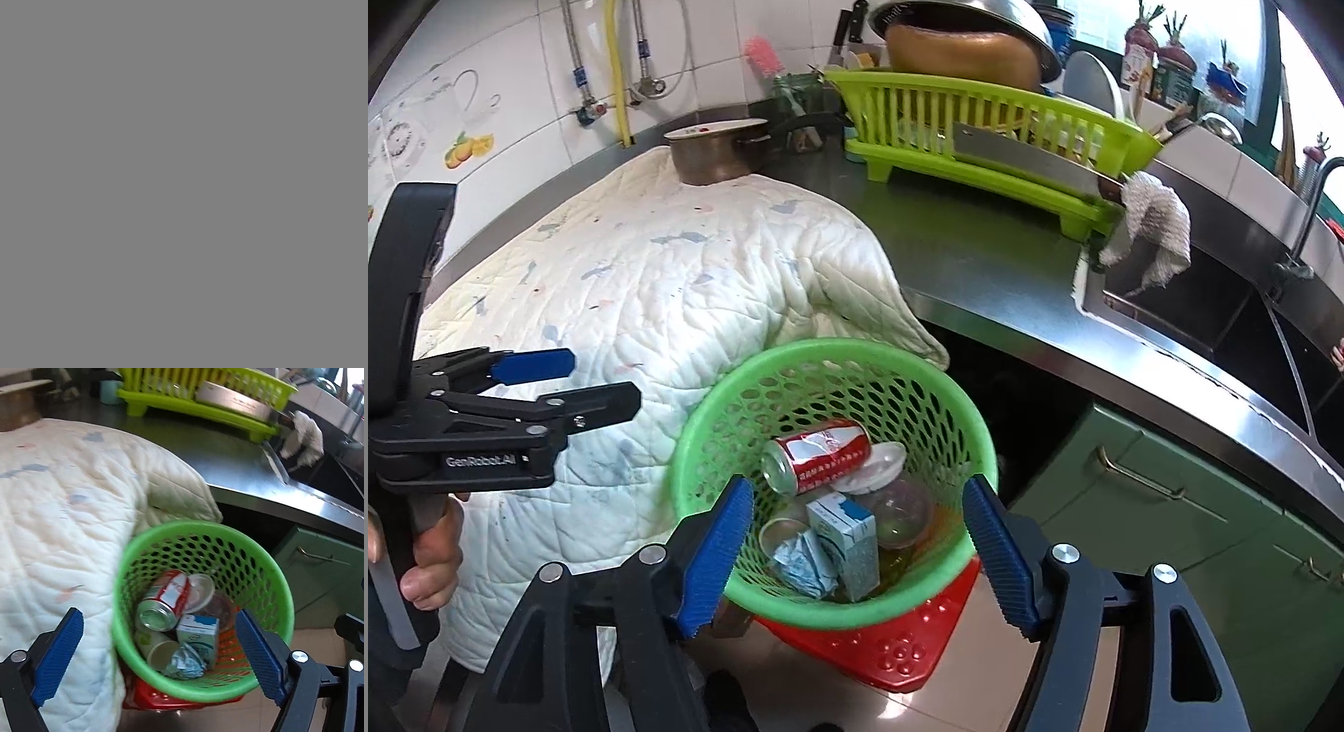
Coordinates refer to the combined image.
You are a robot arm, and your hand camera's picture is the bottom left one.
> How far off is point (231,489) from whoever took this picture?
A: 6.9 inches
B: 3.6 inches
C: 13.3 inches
C
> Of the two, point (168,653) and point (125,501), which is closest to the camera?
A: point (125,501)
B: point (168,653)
A
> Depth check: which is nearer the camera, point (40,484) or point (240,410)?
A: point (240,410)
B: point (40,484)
B
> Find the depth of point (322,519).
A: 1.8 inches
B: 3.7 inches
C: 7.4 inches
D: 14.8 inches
D
